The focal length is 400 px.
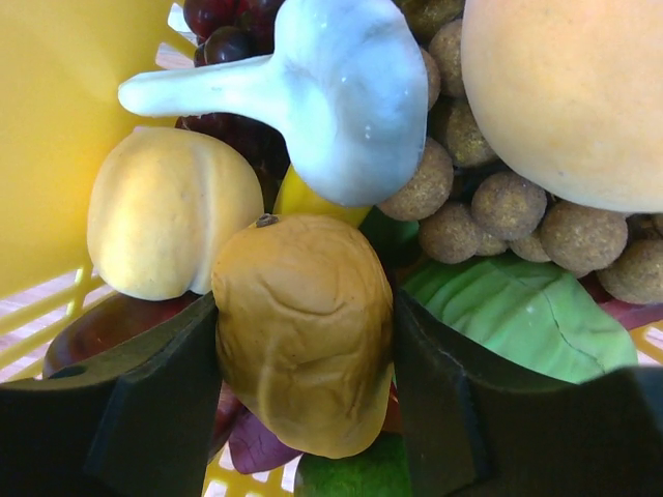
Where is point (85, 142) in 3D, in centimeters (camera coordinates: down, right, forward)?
(-3.4, -7.9, 13.0)

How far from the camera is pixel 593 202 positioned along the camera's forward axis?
3.55 inches

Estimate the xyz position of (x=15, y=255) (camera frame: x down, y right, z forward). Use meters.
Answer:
(0.003, -0.095, 0.121)

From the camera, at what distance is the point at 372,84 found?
9.8 cm

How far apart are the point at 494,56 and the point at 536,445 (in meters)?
0.077

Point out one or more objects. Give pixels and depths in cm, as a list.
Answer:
- tan wrinkled fruit (300, 300): 10.3 cm
- white garlic (342, 93): 10.2 cm
- pale yellow round fruit (167, 213): 12.6 cm
- green leaf (518, 310): 13.0 cm
- large orange fruit (580, 93): 7.2 cm

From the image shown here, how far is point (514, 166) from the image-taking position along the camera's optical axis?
98 mm

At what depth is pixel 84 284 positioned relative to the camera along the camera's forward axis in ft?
0.528

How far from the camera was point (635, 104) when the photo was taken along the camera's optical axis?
0.068 metres

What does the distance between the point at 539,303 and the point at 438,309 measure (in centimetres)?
3.2

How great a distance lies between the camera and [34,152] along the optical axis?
0.112m

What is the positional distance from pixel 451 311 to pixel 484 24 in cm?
8.9

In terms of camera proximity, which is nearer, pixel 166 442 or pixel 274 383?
pixel 166 442

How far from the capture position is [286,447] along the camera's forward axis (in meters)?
0.172

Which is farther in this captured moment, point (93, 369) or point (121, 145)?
point (121, 145)

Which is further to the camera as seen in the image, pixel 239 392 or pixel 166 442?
pixel 239 392

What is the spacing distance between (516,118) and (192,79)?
3.97 inches

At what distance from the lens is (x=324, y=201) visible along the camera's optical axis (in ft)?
0.472
